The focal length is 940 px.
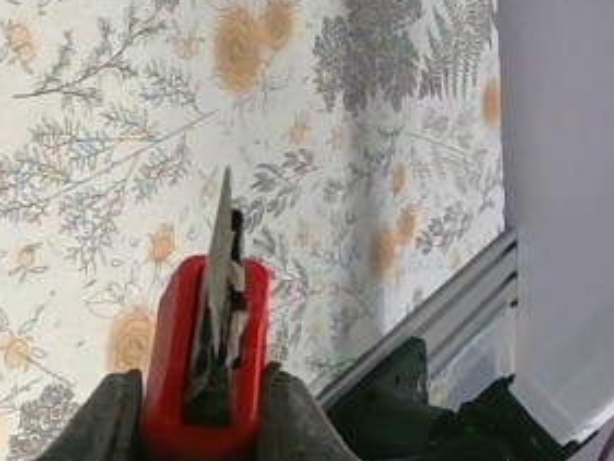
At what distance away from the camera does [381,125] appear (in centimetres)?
66.8

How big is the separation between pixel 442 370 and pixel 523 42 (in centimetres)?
29.3

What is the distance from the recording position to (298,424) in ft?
0.374

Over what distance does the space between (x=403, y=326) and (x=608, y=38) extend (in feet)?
0.984

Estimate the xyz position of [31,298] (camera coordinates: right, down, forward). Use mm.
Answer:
(-122, 30, 407)

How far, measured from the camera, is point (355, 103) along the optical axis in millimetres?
633

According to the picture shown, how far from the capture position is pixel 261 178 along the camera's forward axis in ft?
1.800

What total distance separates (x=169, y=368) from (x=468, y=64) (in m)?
0.695

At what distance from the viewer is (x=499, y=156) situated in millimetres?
859

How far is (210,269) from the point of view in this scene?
122 mm

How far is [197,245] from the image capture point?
503mm

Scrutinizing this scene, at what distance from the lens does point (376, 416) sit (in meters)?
0.647

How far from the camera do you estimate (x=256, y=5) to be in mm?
531

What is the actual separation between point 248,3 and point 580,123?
0.418 meters

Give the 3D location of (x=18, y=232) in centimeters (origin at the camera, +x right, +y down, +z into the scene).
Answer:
(-12.5, 0.1, 39.7)

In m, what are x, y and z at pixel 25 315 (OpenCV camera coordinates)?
(-0.125, 0.038, 0.404)

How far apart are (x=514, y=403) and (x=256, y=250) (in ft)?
0.603
